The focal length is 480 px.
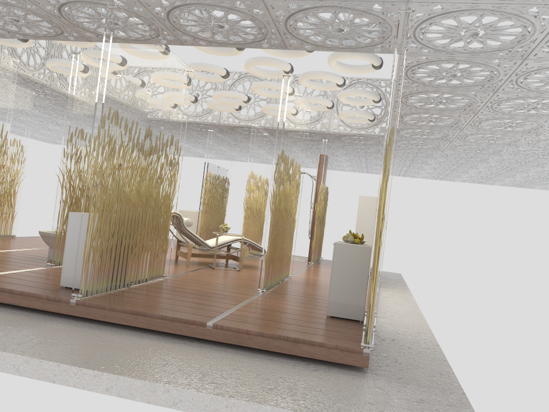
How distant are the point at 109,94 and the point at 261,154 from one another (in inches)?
222

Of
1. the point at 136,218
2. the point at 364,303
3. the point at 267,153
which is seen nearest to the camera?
the point at 364,303

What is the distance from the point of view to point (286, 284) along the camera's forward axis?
6504 mm

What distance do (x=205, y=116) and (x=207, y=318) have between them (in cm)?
742

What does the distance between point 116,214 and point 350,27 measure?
2.87 metres

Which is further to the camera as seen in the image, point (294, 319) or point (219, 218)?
point (219, 218)

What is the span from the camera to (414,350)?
4.40 meters

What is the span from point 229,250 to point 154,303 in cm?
399

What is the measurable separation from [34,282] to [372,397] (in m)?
3.42

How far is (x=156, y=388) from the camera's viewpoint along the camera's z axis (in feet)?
9.42

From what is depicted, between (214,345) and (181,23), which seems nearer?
(214,345)

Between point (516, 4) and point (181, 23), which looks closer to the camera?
point (516, 4)

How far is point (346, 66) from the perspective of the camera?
6.53 meters

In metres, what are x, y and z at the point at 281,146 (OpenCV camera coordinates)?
(0.08, -0.70, 5.58)

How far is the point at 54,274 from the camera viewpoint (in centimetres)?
522

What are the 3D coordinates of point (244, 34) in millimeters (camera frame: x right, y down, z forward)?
(-348, -1965, 5455)

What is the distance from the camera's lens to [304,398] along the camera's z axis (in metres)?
2.90

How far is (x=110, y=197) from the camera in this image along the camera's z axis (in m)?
4.41

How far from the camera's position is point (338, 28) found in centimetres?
460

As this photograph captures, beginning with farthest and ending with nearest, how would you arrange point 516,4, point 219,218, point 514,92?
point 219,218, point 514,92, point 516,4

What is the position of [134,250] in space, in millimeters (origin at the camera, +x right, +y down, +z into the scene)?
(-1460, 468, 4972)

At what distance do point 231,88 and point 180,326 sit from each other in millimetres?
7679

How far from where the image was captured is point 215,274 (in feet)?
21.8
